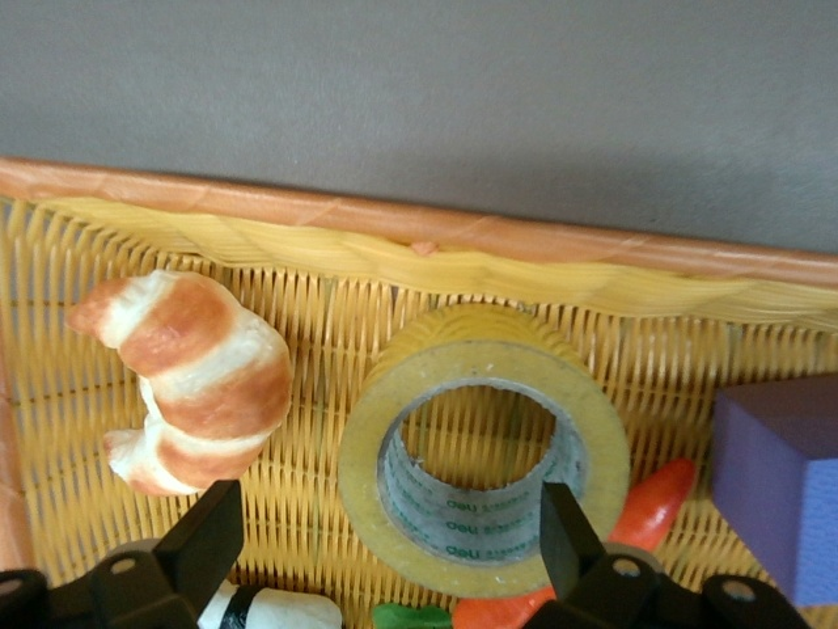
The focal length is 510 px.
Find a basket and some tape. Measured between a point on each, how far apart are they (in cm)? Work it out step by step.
Basket: at (671, 320), depth ≈ 21.9 cm
Tape: at (461, 543), depth ≈ 21.5 cm
Gap across the image ≈ 13.1 cm
Depth gap = 21.9 - 21.5 = 0.4 cm
Distance = sqrt(gap across the image^2 + depth gap^2) = sqrt(13.1^2 + 0.4^2) = 13.1 cm
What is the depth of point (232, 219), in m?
0.167
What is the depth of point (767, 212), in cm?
21.0
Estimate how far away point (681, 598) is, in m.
0.102
